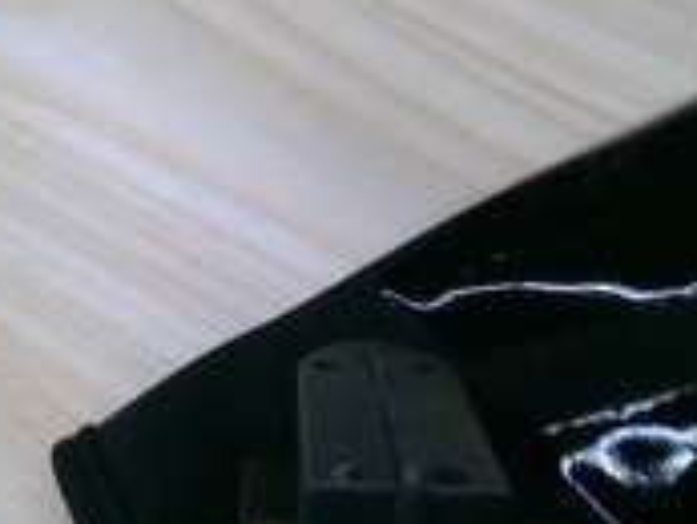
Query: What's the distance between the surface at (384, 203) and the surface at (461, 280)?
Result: 2.8 centimetres.
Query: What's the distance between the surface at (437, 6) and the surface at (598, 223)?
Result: 5.5 centimetres.
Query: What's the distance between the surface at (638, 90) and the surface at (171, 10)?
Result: 7.8 centimetres.
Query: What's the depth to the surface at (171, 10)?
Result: 15.2 centimetres.
